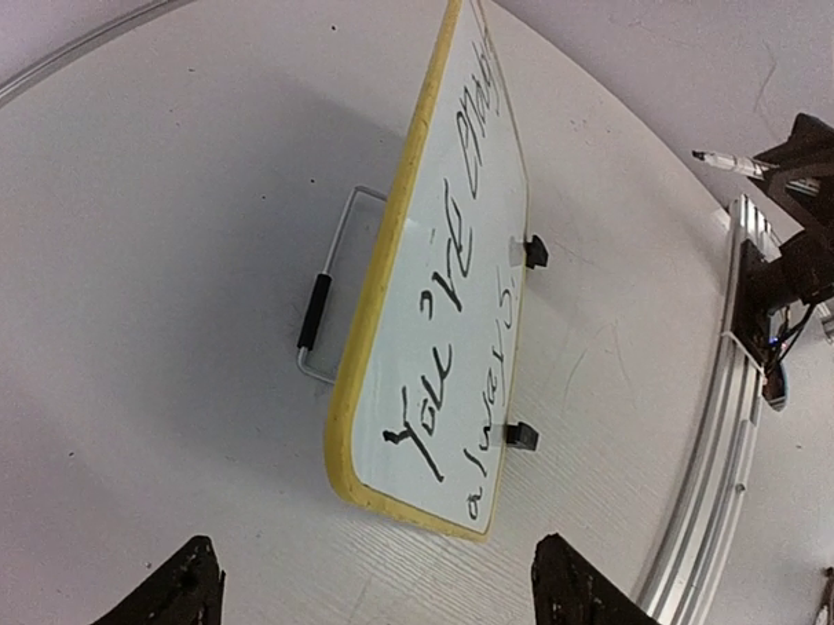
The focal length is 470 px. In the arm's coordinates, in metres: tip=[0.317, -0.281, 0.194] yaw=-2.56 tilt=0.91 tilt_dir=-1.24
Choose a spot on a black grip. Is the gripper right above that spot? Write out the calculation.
Black grip: at (321, 285)
Going straight down, the gripper lands at: (287, 534)
Offset right in the picture ≈ 0.012 m
Offset up in the picture ≈ 0.164 m
Picture right, in the arm's axes = (cos(yaw), sin(yaw)) = (cos(-2.56), sin(-2.56)) = (-0.836, -0.549)
Picture up, in the arm's axes = (-sin(yaw), cos(yaw)) = (0.549, -0.836)
Move = offset right * picture right + offset up * picture up = 0.012 * (-0.836, -0.549) + 0.164 * (0.549, -0.836) = (0.080, -0.144) m
Target = tip + move = (0.317, -0.281) + (0.080, -0.144) = (0.397, -0.425) m
Length of the move = sqrt(0.080^2 + (-0.144)^2) = 0.165 m
Lined up (within 0.02 m)? 0.165 >= 0.02, so no
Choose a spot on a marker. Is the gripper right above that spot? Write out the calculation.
Marker: at (743, 165)
Going straight down, the gripper lands at: (287, 534)
Offset right in the picture ≈ 0.189 m
Offset up in the picture ≈ 0.160 m
Picture right, in the arm's axes = (cos(yaw), sin(yaw)) = (cos(-2.56), sin(-2.56)) = (-0.836, -0.549)
Picture up, in the arm's axes = (-sin(yaw), cos(yaw)) = (0.549, -0.836)
Move = offset right * picture right + offset up * picture up = 0.189 * (-0.836, -0.549) + 0.160 * (0.549, -0.836) = (-0.070, -0.238) m
Target = tip + move = (0.317, -0.281) + (-0.070, -0.238) = (0.247, -0.519) m
Length of the move = sqrt((-0.070)^2 + (-0.238)^2) = 0.248 m
Lined up (within 0.02 m)? 0.248 >= 0.02, so no
